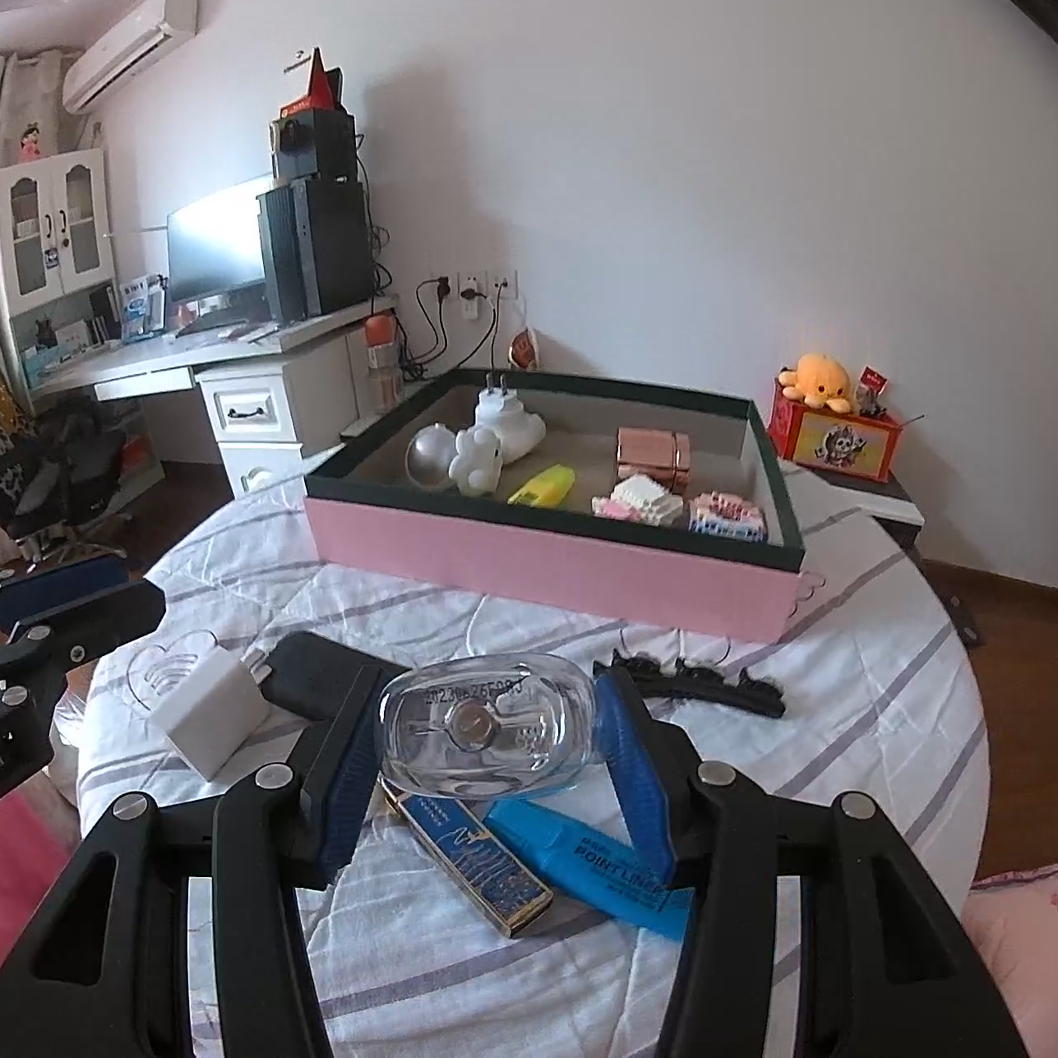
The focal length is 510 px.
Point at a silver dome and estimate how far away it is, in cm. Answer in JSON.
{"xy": [431, 459], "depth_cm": 33.7}
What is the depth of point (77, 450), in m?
1.40
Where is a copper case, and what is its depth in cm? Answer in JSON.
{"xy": [653, 455], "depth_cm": 32.3}
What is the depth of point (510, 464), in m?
0.39
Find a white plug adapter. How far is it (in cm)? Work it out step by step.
Location: (505, 418)
Edge pixels: (486, 390), (530, 452)
Size in pixels = sqrt((530 - 486)^2 + (452 - 390)^2) = 76 px
Actual size: about 5.8 cm
Distance = focal length * actual size / size in pixels = 510 * 5.8 / 76 = 38.9 cm
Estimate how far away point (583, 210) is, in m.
1.04
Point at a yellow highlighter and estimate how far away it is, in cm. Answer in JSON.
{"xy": [542, 487], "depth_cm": 32.7}
